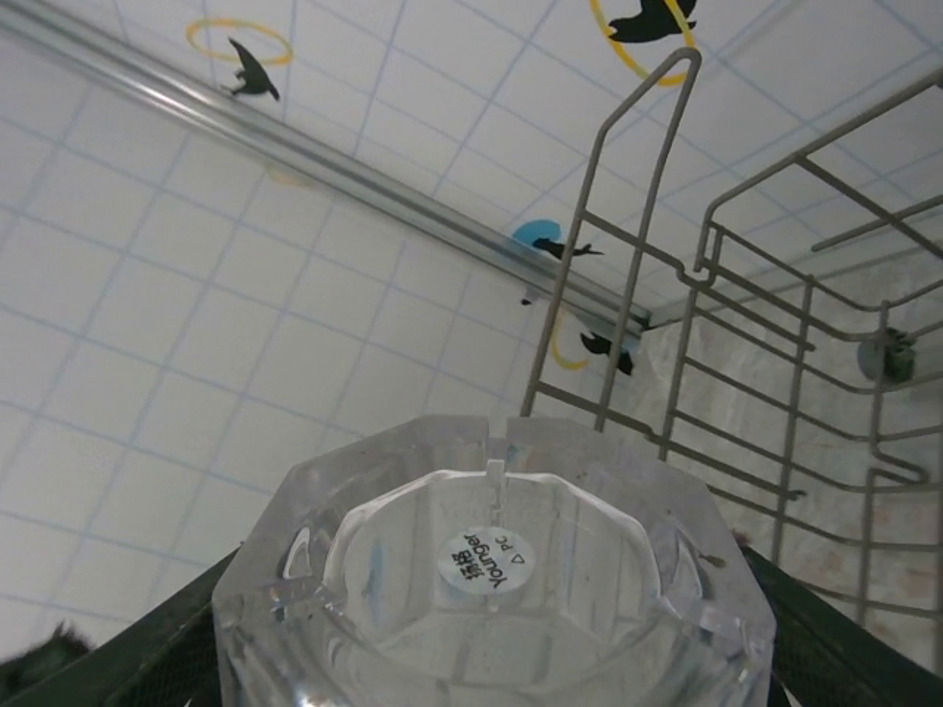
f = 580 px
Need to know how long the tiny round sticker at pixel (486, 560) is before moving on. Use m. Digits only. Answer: 0.016
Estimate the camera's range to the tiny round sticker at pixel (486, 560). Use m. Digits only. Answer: 0.096
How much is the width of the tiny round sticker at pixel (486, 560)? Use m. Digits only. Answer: 0.011
